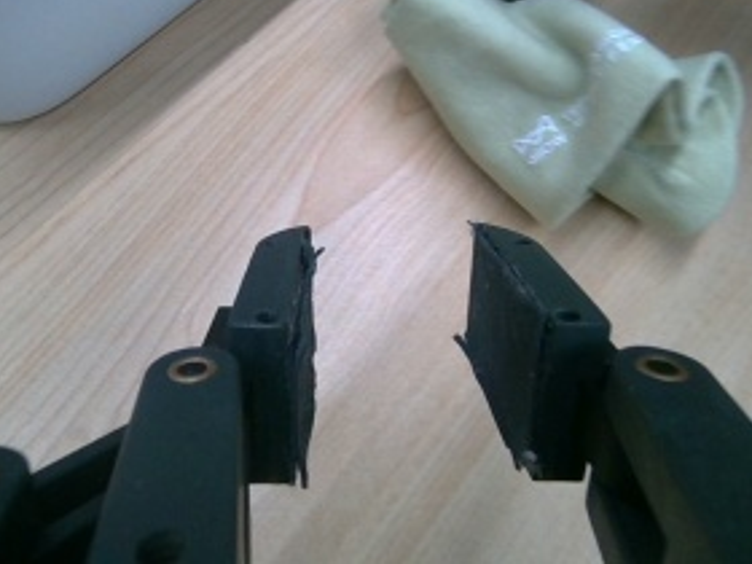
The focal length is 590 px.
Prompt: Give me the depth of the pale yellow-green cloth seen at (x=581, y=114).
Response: 0.166 meters

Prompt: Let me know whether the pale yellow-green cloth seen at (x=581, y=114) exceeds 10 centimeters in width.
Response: No

